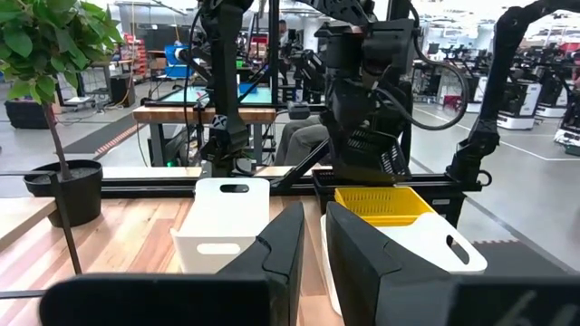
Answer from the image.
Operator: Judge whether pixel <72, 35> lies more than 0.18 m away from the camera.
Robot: yes
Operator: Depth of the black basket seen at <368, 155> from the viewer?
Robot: 0.57 m
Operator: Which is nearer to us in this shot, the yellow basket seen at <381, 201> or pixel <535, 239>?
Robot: the yellow basket seen at <381, 201>
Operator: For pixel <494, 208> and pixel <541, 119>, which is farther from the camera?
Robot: pixel <541, 119>
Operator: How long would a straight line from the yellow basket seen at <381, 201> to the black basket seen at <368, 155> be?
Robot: 0.10 m
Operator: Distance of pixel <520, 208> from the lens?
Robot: 2.50 m
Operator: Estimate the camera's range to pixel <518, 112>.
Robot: 4.81 m
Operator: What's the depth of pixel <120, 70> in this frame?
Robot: 4.83 m
